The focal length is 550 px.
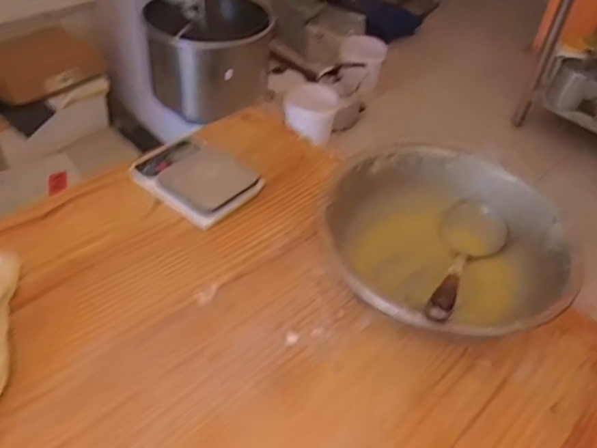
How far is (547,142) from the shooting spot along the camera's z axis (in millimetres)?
1828

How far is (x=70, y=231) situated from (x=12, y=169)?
116.7 cm

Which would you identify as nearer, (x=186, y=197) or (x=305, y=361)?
(x=305, y=361)

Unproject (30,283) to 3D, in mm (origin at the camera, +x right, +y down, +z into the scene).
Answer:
(-335, 74, 682)

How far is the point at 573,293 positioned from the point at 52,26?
1.800 metres

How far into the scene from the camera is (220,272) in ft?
2.406

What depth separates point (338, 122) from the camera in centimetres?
204.5

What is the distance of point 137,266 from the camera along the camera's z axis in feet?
2.391

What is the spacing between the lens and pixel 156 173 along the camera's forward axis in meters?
0.831

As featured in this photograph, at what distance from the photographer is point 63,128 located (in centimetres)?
176.8

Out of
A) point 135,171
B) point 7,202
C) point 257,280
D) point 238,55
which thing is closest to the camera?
point 257,280

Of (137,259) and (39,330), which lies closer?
(39,330)

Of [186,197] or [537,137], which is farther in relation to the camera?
[537,137]

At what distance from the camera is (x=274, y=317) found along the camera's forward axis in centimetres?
70.4

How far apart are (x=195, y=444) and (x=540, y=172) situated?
165.5 centimetres

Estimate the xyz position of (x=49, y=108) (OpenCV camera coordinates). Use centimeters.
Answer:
(-78.6, -36.3, 172.5)

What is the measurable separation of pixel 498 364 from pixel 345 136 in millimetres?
1503

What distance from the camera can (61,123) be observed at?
1758mm

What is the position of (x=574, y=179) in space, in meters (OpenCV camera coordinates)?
(0.902, -0.144, 1.783)

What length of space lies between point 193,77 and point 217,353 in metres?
1.123

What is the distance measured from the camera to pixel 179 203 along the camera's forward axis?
79.0cm

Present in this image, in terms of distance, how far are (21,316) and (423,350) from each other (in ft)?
1.613

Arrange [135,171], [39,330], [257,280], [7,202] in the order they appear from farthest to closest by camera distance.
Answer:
[7,202] > [135,171] > [257,280] > [39,330]
